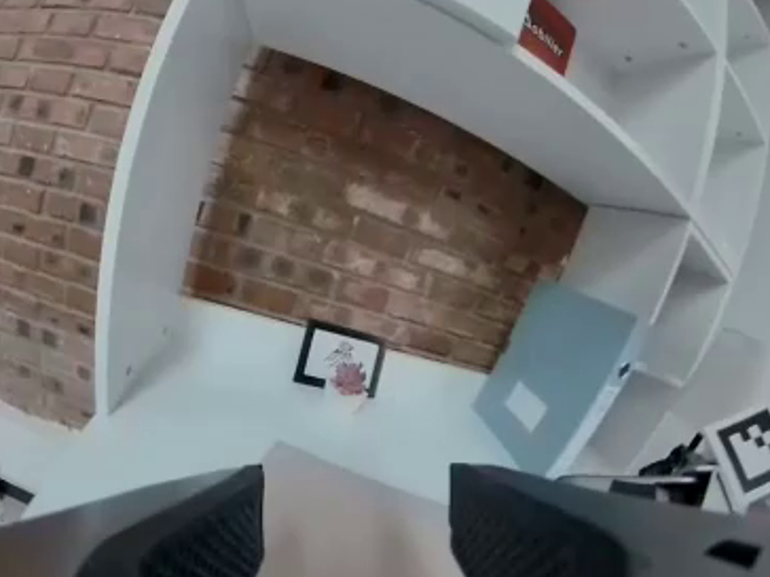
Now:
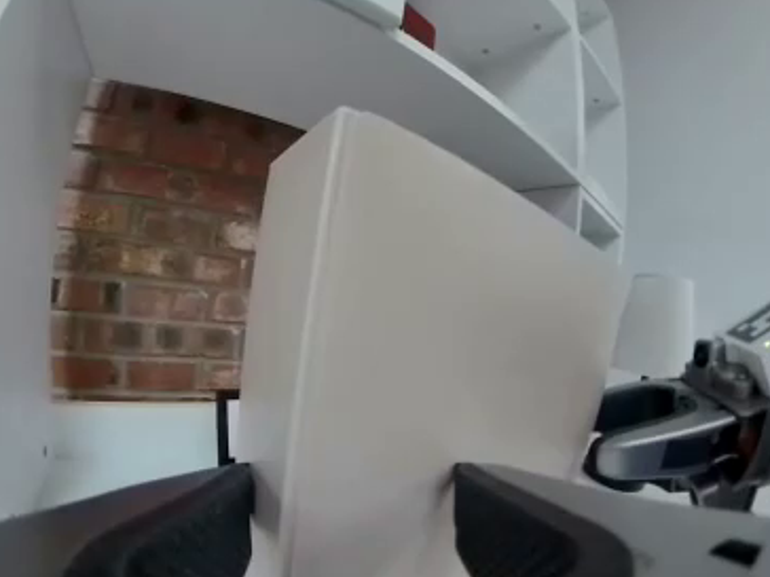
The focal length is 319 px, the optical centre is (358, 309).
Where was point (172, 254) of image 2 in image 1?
[298, 201]
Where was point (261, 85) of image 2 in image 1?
[396, 73]
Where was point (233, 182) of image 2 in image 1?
[360, 149]
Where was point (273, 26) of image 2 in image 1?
[408, 31]
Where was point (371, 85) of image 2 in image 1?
[491, 89]
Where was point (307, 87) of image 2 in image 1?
[432, 83]
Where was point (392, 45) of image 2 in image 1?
[510, 60]
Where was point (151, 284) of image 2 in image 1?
[276, 221]
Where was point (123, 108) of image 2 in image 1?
[276, 71]
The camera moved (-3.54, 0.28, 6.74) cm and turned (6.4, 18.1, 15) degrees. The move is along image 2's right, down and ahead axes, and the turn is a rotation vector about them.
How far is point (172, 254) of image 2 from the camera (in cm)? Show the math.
Same point in image 1: (298, 201)
Lens distortion: too large to triangulate
Depth by eye ≈ 44.3 cm
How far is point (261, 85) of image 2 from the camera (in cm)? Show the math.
Same point in image 1: (396, 73)
Lens distortion: too large to triangulate
Depth by eye ≈ 33.8 cm
